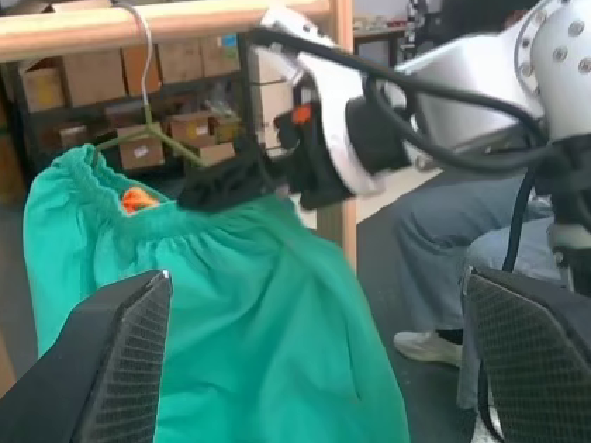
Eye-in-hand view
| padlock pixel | padlock not found |
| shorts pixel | column 234, row 363 |
